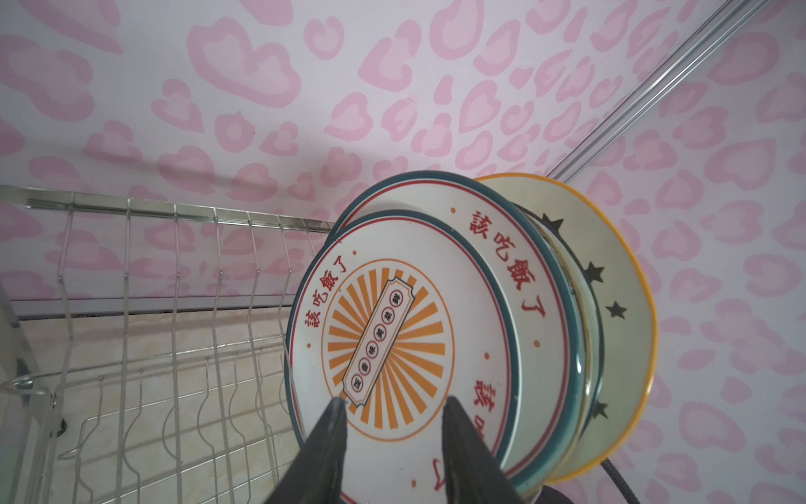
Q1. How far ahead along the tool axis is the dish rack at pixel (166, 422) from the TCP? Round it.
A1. Estimated 18cm.

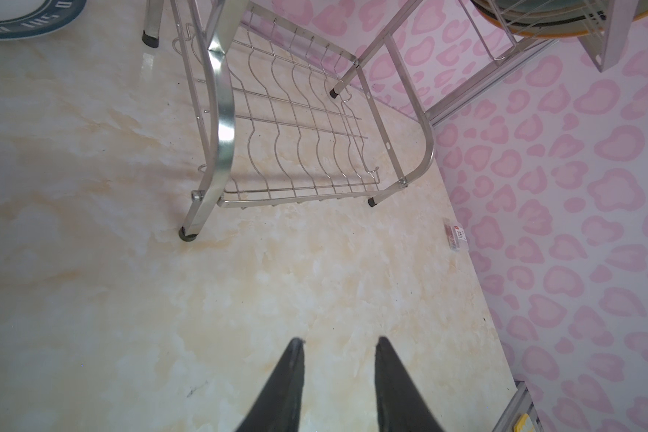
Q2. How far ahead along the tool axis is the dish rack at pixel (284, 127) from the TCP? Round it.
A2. Estimated 34cm.

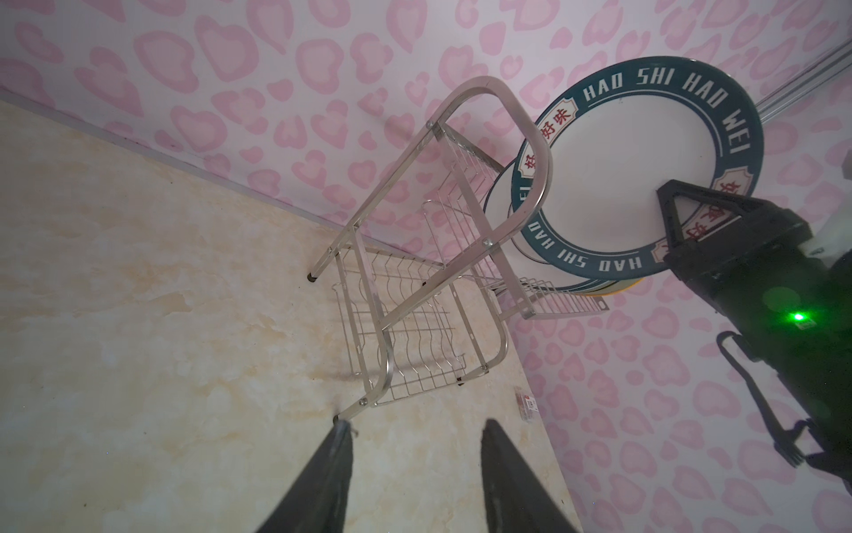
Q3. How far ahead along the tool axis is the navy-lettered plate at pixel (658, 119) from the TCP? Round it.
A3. Estimated 23cm.

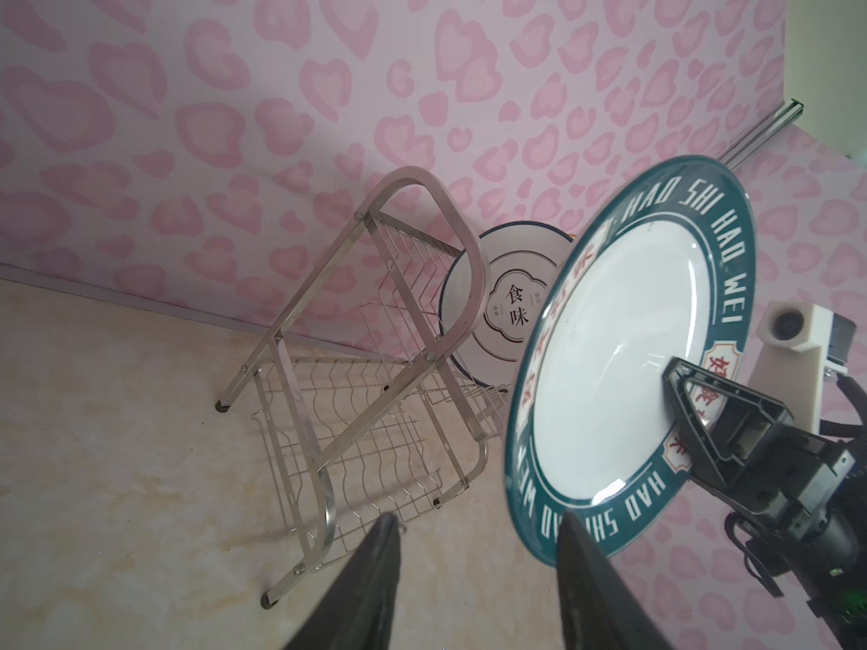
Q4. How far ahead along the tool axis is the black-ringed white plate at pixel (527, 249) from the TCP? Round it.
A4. Estimated 39cm.

